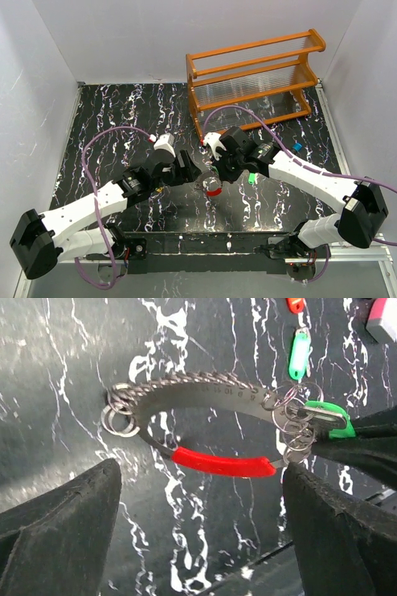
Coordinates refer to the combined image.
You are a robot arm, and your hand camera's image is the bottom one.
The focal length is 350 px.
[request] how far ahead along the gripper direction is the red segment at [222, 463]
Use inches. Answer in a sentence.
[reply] In the gripper's forward direction, the gap from the tips to the red segment at [222, 463] measures 2.2in.
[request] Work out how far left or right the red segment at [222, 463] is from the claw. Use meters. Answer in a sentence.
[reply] I need to move sideways to line up with the red segment at [222, 463], and the move is 0.014m right.
